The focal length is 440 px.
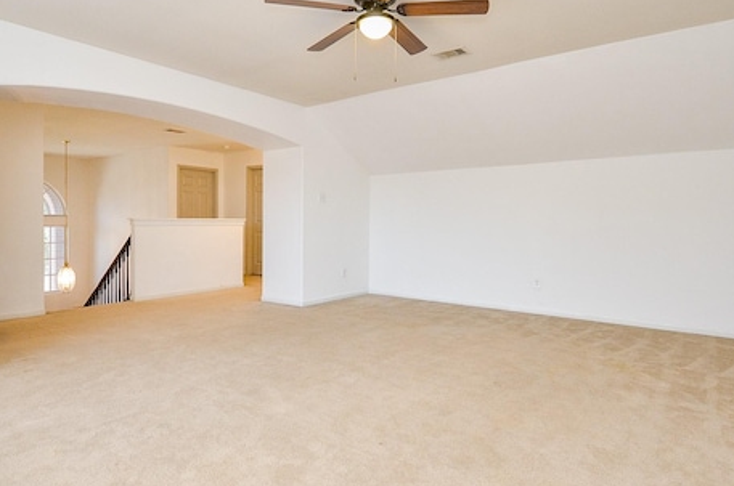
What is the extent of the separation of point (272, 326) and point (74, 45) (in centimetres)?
313

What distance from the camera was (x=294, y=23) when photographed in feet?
10.8

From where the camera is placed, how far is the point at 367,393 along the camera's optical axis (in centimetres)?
296

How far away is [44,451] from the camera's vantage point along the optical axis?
2.18m

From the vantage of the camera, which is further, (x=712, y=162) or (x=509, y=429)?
(x=712, y=162)

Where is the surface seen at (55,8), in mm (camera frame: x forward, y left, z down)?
(3171, 2212, -1668)

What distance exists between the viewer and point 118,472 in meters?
2.00

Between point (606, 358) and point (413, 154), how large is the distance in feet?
11.7

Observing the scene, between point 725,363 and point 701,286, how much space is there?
3.92 feet

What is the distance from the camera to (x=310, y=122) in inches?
235

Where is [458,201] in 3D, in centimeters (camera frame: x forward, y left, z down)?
(622, -129, -59)

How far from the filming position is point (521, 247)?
567cm

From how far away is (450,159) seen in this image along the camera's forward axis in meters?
6.04

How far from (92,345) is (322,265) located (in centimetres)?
293

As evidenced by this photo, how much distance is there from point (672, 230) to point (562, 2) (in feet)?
9.65

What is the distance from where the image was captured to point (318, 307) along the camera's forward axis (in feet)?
19.4

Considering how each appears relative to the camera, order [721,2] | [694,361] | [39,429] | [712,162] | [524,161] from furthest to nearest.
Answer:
[524,161], [712,162], [694,361], [721,2], [39,429]

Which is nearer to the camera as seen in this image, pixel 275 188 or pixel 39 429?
pixel 39 429

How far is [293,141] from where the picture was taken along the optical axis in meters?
5.72

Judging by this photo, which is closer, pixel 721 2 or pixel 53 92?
pixel 721 2

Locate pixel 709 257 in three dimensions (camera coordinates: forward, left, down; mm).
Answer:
(4470, -3494, 146)

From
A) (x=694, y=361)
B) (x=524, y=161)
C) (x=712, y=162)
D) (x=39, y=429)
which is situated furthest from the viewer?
(x=524, y=161)

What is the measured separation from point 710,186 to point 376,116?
3.72m
